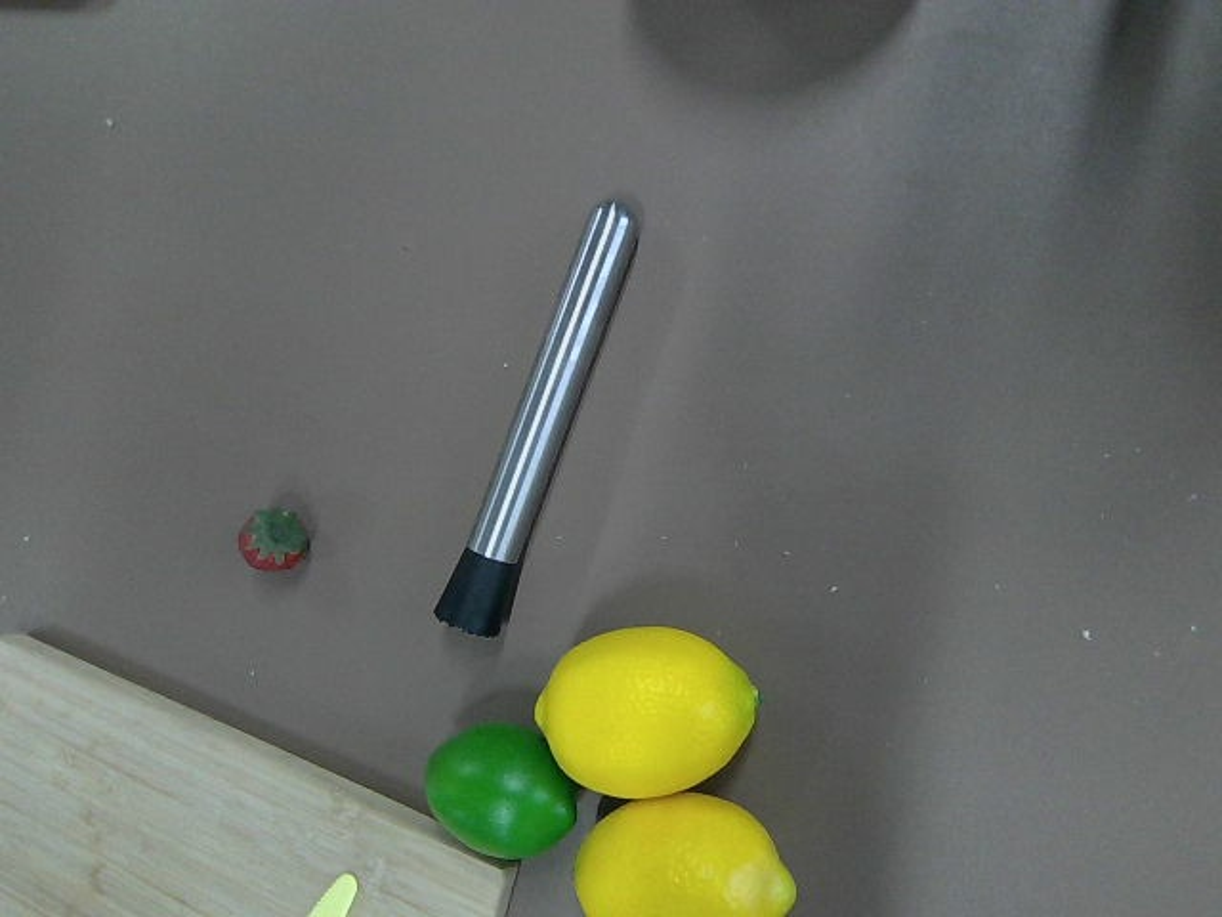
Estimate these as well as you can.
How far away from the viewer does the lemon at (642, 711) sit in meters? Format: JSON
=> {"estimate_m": 0.340}
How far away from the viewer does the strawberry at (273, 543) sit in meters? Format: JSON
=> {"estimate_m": 0.434}
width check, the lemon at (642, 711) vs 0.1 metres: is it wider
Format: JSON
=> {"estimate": false}
